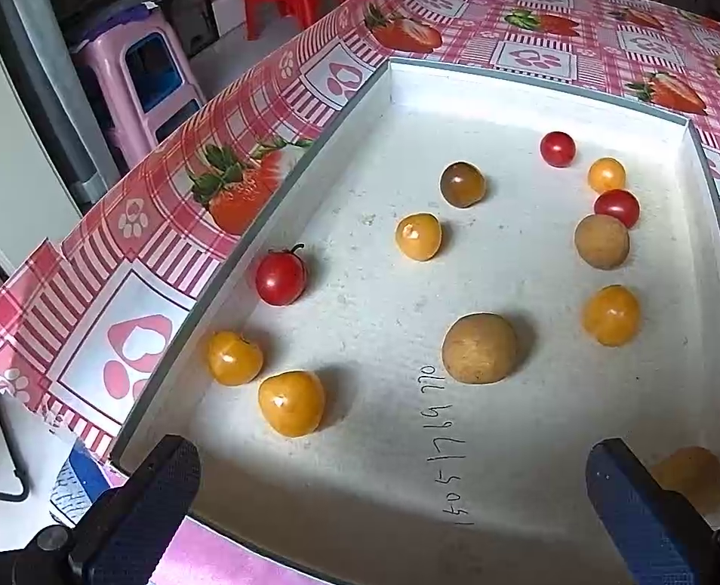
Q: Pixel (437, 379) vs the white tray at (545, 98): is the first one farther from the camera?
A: No.
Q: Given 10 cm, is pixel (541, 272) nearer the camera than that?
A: No.
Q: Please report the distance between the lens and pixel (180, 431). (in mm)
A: 163 mm.
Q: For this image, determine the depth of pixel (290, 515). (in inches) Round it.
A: 6 in.
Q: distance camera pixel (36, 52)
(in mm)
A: 813 mm.
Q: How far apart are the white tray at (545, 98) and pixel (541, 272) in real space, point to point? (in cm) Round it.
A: 14 cm.
